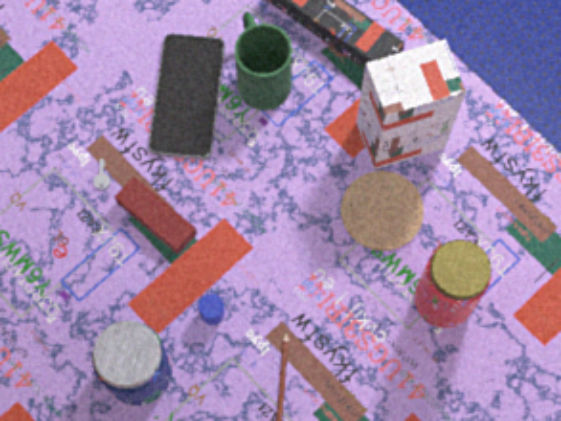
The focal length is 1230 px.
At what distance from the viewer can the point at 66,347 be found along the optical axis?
1420mm

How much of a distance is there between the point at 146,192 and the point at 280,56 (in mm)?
233

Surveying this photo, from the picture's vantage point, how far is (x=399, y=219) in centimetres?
146.2

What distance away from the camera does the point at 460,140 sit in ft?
4.909

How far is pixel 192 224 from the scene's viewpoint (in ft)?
4.713

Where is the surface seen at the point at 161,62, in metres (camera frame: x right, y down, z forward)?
(-0.147, -0.183, 1.518)

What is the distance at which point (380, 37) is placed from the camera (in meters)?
1.495

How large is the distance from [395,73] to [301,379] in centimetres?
36.6

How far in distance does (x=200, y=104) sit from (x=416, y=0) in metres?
1.084

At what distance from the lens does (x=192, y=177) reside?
1482mm

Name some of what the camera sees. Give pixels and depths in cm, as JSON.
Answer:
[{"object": "box", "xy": [330, 16], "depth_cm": 150.3}, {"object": "block", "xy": [156, 215], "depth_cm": 144.0}, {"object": "jar", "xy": [452, 284], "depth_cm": 129.2}]

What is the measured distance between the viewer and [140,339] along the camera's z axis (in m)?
1.301

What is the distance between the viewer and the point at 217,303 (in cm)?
139.8

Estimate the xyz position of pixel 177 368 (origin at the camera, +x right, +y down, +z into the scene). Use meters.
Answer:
(-0.119, 0.181, 1.413)
